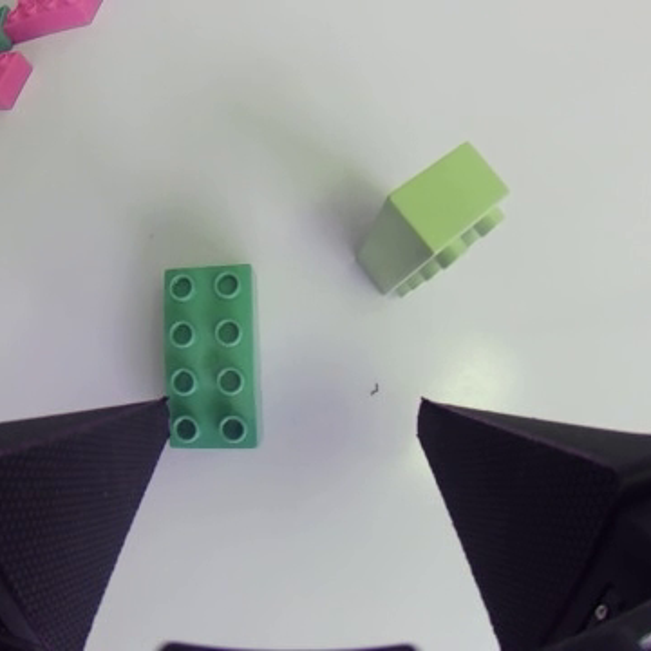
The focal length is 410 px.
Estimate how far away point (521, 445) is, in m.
0.066
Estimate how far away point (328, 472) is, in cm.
14.8
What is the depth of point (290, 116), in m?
0.170
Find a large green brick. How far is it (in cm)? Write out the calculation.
Pixel: (210, 355)
Opposite edges: (205, 268), (215, 446)
Size in pixels = sqrt((215 - 205)^2 + (446 - 268)^2) = 178 px
True size: about 6.1 cm
Distance = focal length * true size / size in pixels = 410 * 6.1 / 178 = 14.1 cm
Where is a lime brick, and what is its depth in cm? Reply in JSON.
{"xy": [434, 221], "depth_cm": 9.7}
